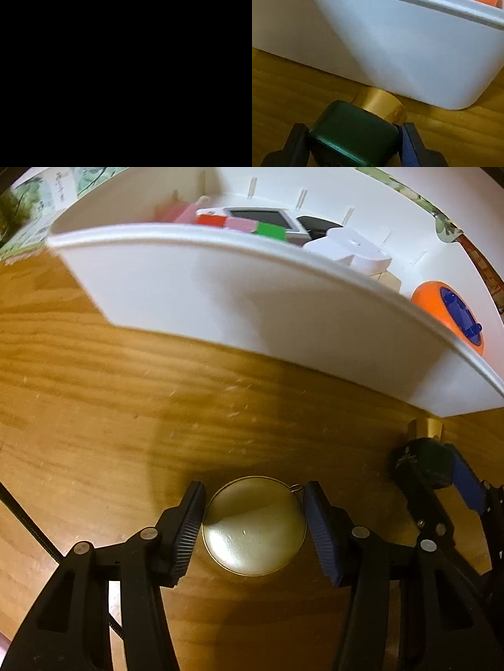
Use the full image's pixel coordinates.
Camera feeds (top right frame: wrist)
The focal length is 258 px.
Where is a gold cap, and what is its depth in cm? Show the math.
Position in the image: (380, 102)
Edges: (359, 92), (404, 115)
Size in pixels = √((404 - 359)² + (115 - 92)²) = 51 px
Physical size ≈ 2.6 cm
Depth = focal length · physical size / size in pixels = 258 · 2.6 / 51 = 13.2 cm
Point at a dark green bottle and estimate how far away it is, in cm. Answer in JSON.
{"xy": [351, 154], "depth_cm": 10.0}
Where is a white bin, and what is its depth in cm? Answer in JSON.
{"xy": [351, 28], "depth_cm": 12.6}
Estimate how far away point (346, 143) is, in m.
0.103
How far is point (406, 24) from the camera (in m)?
0.109
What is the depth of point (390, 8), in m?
0.105
